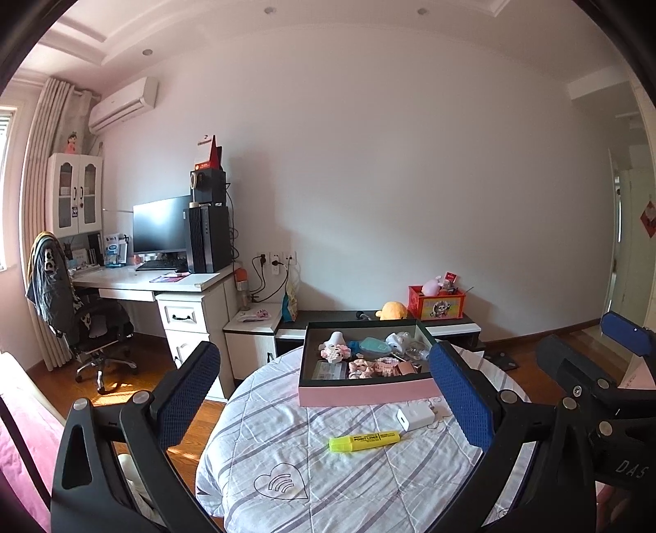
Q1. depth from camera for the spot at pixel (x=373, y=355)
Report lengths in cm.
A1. approximately 49 cm

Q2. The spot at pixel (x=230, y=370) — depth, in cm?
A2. approximately 130 cm

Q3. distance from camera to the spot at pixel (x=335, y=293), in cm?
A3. approximately 158 cm

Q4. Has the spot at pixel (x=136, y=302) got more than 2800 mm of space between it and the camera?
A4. nope

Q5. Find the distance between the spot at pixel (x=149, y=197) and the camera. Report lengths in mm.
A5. approximately 1511 mm

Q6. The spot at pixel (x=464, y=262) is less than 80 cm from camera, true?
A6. nope

